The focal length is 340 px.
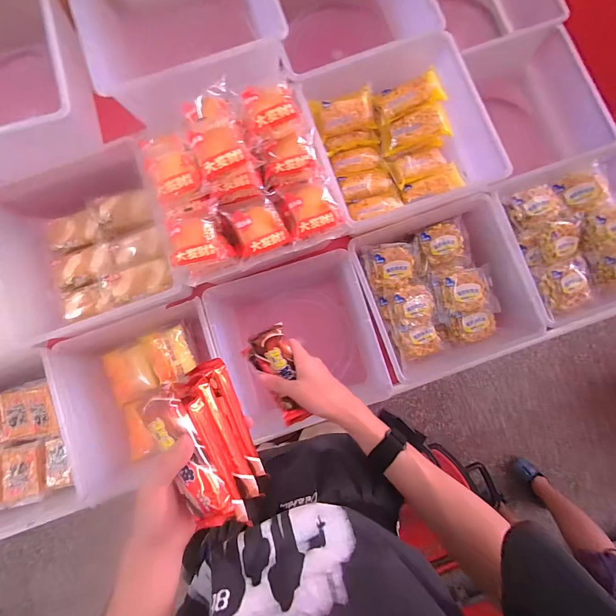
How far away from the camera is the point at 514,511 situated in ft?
4.674

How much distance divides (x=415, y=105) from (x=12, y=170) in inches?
36.20

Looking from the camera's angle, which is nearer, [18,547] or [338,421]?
[338,421]

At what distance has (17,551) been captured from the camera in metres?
1.376

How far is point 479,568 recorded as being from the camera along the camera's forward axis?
36.0 cm

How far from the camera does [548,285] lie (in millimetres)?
664

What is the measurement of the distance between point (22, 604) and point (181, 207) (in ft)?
6.147

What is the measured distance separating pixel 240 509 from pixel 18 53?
91.0cm

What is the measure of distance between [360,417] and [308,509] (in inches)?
4.80

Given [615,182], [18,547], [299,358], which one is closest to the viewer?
[299,358]

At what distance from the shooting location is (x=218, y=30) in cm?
69.3

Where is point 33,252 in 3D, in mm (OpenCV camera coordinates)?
(-529, -107, 650)

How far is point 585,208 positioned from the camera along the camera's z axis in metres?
0.674

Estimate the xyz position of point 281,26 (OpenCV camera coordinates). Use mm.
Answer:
(-39, -418, 501)

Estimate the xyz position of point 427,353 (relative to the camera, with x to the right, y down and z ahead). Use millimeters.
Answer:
(252, 96, 713)

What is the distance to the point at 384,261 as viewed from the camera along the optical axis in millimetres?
682

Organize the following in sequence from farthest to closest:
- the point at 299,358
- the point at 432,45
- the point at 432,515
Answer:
the point at 432,45
the point at 299,358
the point at 432,515

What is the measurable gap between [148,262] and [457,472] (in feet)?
3.651

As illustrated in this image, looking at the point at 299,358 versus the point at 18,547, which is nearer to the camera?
the point at 299,358

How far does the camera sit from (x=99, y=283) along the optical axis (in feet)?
2.130

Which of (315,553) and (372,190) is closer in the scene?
(315,553)

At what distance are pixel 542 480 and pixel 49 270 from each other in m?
1.755

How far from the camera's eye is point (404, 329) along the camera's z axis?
71.0 cm
